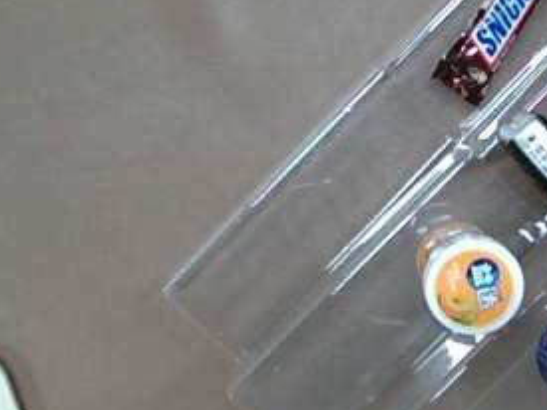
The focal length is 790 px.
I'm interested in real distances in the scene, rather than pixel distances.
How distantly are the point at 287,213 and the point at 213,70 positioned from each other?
0.114 meters

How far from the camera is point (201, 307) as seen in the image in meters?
0.587

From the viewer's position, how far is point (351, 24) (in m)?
0.557

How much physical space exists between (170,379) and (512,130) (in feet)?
1.041

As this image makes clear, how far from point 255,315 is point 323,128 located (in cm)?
14.5

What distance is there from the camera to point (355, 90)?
1.834 feet

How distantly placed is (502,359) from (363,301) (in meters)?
0.109

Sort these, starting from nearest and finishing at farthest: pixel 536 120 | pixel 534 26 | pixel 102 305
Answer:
pixel 536 120 < pixel 534 26 < pixel 102 305

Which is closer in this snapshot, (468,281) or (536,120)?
(468,281)

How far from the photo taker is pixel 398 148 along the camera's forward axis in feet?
1.828

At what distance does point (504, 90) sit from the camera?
1.763 ft

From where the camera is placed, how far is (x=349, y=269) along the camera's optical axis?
1.850 ft

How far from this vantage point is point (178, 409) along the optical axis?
597 mm

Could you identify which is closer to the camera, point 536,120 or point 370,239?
point 536,120

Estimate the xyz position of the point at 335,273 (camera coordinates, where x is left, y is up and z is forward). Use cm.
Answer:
(-4.5, -4.9, 56.8)

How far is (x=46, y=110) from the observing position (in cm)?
58.5

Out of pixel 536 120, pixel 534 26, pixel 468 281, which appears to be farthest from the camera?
pixel 534 26

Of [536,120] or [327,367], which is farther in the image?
[327,367]

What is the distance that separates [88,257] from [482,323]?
12.54 inches

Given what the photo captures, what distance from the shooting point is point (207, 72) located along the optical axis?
572mm

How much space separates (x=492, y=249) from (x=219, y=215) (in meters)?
0.255

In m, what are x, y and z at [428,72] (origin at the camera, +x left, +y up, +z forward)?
(-0.109, 0.094, 0.549)

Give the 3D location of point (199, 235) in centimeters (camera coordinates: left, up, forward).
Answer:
(5.2, -2.2, 58.2)
